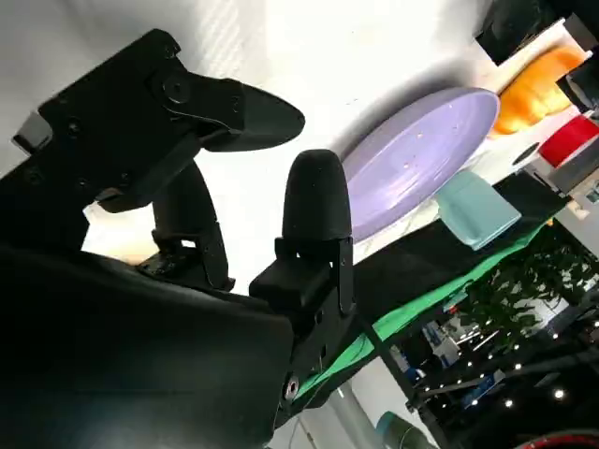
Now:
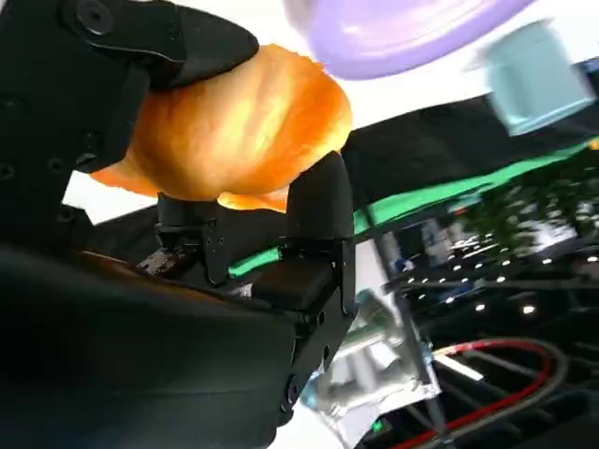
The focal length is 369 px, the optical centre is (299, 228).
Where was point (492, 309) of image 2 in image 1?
[522, 402]
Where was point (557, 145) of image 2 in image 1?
[517, 235]
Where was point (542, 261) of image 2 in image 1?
[550, 337]
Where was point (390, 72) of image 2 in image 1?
[371, 233]
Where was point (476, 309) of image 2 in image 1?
[507, 405]
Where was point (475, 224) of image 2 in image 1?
[472, 316]
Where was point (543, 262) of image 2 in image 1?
[551, 338]
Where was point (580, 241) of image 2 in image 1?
[577, 309]
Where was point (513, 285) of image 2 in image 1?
[533, 370]
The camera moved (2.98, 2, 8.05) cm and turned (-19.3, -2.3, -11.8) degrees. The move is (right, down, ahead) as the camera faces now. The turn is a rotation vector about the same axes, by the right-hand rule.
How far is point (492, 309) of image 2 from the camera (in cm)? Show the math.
In image 1: (522, 402)
Lens distortion: small
With the camera's turn undone = (522, 402) rotated by (19.3, 2.3, 11.8) degrees = (492, 308)
Parallax in y = 308 - 309 = -1 px, too small to triangulate
Depth by eye ≈ 468.1 cm
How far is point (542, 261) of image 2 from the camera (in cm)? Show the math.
In image 1: (550, 337)
Lens distortion: small
With the camera's turn undone = (550, 337) rotated by (19.3, 2.3, 11.8) degrees = (541, 260)
Parallax in x = 541 - 542 = -1 px, too small to triangulate
Depth by eye ≈ 443.0 cm
